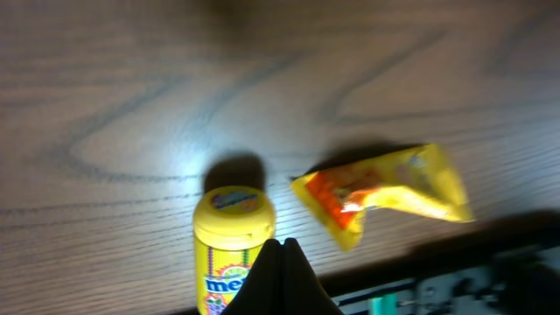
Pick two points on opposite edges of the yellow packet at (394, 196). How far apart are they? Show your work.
Actual size ~ 11.5 cm
Opposite edges: (315, 216), (459, 180)
Apparent size = sqrt((459 - 315)**2 + (216 - 180)**2) = 148 px
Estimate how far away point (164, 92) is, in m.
0.193
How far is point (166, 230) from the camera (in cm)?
22.8
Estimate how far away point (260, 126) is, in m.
0.210
